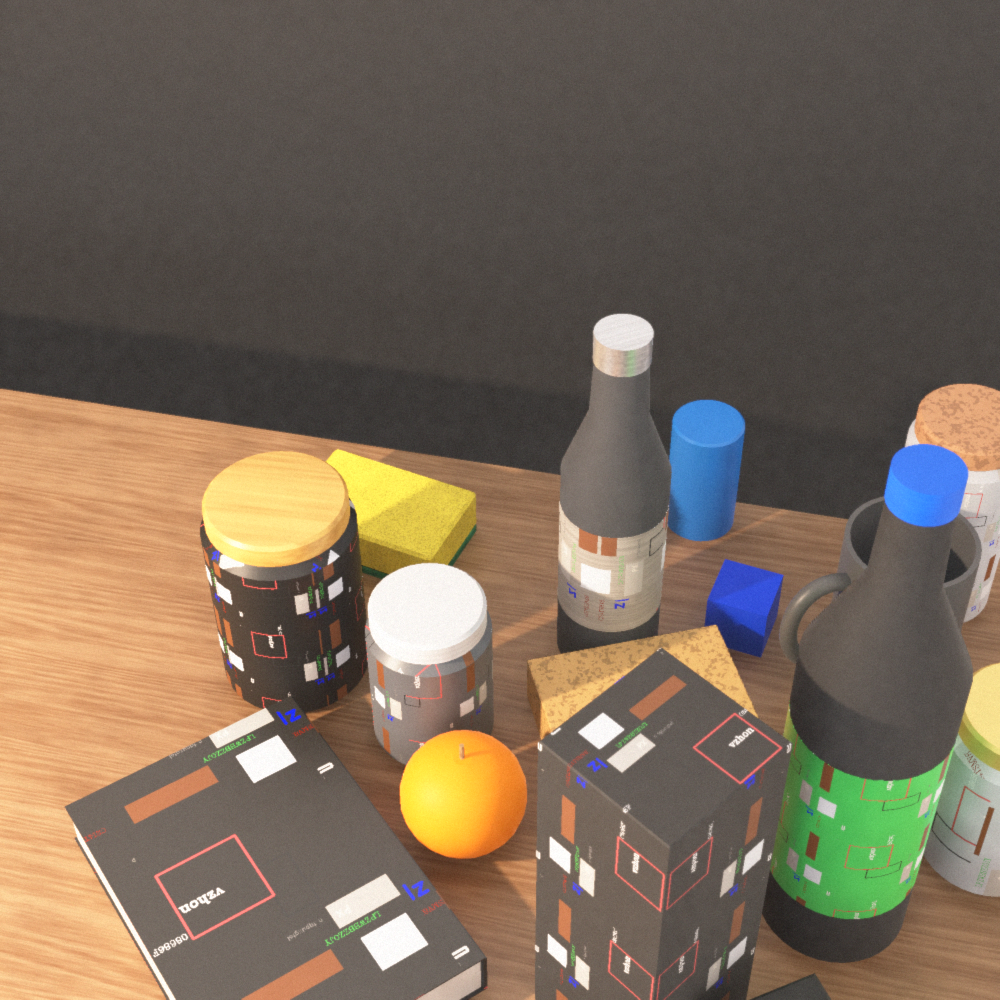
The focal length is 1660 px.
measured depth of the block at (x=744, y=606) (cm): 96.0
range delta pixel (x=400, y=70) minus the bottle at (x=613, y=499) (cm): 41.7
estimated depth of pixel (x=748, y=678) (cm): 96.7
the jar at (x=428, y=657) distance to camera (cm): 85.3
